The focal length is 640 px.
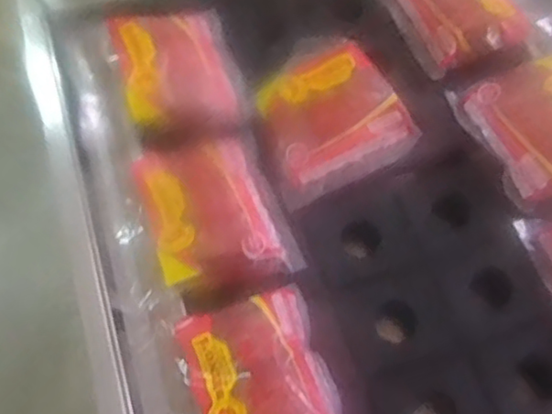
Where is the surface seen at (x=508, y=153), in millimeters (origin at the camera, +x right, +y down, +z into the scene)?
(220, -51, 599)

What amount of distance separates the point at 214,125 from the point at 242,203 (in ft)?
0.283

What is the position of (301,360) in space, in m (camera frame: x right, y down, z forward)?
(0.020, 0.121, 0.507)

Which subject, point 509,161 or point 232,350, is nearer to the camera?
point 232,350

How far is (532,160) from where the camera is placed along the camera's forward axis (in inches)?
23.15

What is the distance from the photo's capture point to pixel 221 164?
23.26 inches

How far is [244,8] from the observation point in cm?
71.6

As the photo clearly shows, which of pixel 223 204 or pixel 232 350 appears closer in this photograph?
pixel 232 350

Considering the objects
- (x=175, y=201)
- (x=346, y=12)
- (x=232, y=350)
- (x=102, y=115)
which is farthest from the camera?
(x=346, y=12)

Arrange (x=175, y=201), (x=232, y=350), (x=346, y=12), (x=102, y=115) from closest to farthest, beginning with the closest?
(x=232, y=350)
(x=175, y=201)
(x=102, y=115)
(x=346, y=12)

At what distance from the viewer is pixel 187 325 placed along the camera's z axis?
20.20 inches

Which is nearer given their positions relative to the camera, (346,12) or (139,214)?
(139,214)

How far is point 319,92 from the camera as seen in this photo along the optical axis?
2.017 feet

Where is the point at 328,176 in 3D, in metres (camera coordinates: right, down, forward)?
(0.049, -0.029, 0.604)

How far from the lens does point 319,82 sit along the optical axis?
0.616m

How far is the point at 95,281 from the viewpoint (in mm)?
536

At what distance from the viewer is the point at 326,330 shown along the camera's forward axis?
1.812ft

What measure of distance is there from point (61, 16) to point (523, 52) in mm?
483

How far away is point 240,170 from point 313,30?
0.747ft

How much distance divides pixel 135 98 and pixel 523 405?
1.440 feet

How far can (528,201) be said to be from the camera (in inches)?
22.89

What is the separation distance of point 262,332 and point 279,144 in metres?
0.189

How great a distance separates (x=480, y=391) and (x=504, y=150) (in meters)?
0.223
